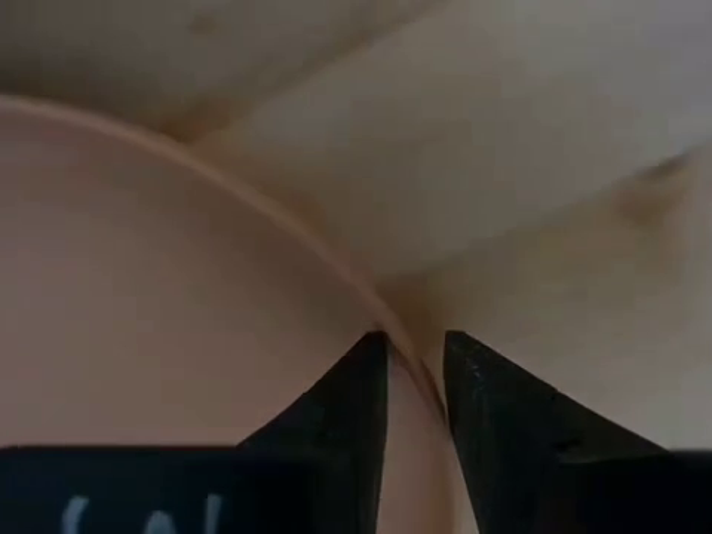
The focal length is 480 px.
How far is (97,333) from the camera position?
13.6 cm

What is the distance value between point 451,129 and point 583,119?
31 mm

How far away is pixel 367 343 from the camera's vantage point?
0.095 m

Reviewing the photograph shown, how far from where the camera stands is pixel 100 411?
5.63 inches

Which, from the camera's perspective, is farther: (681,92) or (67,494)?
(681,92)

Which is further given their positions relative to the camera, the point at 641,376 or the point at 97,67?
the point at 641,376

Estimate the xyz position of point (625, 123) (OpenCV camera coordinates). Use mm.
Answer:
(63, -33, 109)

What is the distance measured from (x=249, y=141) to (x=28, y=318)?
0.266 feet

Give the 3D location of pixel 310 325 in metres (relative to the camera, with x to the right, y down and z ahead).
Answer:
(-0.012, 0.015, 0.127)

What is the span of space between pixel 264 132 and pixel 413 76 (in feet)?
0.124

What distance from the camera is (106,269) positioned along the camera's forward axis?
0.129 meters

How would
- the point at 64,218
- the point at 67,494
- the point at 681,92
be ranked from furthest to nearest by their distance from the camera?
the point at 64,218, the point at 681,92, the point at 67,494

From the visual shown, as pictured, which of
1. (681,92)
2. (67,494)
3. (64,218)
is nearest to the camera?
(67,494)

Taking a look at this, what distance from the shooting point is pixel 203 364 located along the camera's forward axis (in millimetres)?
134

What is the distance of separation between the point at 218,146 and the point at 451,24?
0.202ft

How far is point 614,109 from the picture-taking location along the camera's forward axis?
10.8 cm

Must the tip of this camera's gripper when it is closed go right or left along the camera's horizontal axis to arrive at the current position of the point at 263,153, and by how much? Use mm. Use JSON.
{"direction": "left", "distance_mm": 38}

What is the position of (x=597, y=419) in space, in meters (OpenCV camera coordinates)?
(0.033, 0.021, 0.063)

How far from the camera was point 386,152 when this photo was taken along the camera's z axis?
11.7cm

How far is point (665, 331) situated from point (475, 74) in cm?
8.9

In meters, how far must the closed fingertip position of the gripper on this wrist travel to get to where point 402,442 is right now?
0.035

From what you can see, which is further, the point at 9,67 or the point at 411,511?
the point at 411,511

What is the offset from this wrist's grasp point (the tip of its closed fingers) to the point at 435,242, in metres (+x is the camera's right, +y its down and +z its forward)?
(0.006, -0.027, 0.017)

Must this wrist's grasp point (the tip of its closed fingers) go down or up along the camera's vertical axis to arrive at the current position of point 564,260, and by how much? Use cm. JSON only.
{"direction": "up", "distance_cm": 2.2}

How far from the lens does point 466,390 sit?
3.28 inches

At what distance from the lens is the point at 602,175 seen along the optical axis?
0.375ft
